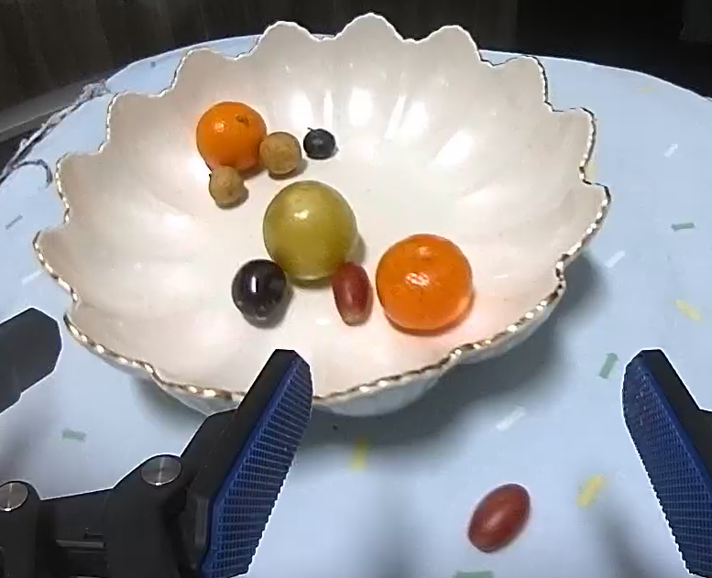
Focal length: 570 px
I want to know how far the spot at pixel (276, 226) is from the camera. -> Its depth is about 27.1 cm.
Order the spot at pixel (234, 171) and the spot at pixel (248, 329) by distance to the camera: which is closest? -> Going with the spot at pixel (248, 329).
Estimate the distance that separates the spot at pixel (370, 277) and the spot at pixel (119, 201). -> Best guess: 15.2 cm.
Give me the depth of the spot at pixel (178, 154). -> The depth is 34.2 cm.
Quick one: depth of the spot at pixel (60, 14)? -> Close to 51.0 cm.
Report the depth value at the spot at pixel (119, 201). -> 30.7 cm.
what depth is the spot at pixel (370, 277) at -> Maybe 29.0 cm.
